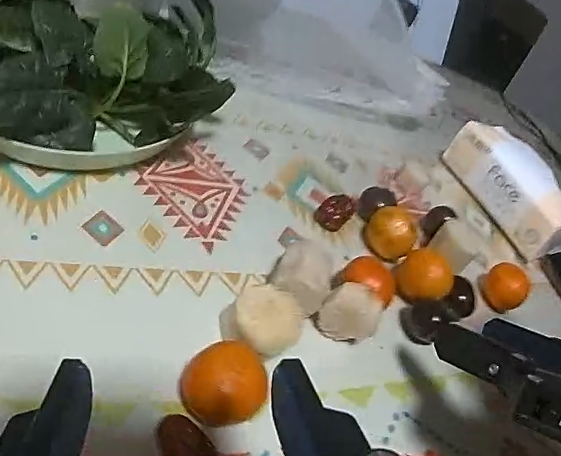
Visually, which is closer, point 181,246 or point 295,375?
point 295,375

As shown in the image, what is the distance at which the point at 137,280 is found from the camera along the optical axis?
0.221 metres

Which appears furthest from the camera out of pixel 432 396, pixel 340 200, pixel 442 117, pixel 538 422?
pixel 442 117

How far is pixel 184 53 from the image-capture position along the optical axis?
0.871 feet

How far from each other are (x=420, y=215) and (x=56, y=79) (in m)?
0.288

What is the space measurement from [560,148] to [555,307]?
585 mm

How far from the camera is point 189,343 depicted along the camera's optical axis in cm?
21.0

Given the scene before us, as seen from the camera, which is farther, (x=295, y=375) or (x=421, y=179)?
(x=421, y=179)

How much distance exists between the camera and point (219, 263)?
0.824 ft

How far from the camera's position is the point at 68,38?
23.2 cm

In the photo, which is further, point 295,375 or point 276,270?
point 276,270

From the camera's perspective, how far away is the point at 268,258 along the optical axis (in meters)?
0.270

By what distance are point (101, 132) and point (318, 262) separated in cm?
15.5

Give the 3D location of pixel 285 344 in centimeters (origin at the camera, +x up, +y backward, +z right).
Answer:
(-5.2, -20.9, 0.3)

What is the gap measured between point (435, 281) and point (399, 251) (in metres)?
0.034

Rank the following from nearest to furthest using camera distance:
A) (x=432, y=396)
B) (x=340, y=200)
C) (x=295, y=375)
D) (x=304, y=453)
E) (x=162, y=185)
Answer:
1. (x=304, y=453)
2. (x=295, y=375)
3. (x=432, y=396)
4. (x=162, y=185)
5. (x=340, y=200)

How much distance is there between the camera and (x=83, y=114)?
0.243 metres

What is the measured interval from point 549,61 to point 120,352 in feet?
7.992

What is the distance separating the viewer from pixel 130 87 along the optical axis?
25.9cm

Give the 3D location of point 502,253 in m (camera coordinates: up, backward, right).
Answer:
(-0.021, -0.406, 0.207)

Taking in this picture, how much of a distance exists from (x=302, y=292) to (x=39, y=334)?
0.411 feet

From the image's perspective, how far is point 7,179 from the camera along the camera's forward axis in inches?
8.96

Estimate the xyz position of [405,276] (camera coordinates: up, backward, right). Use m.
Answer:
(-0.029, -0.285, 0.078)
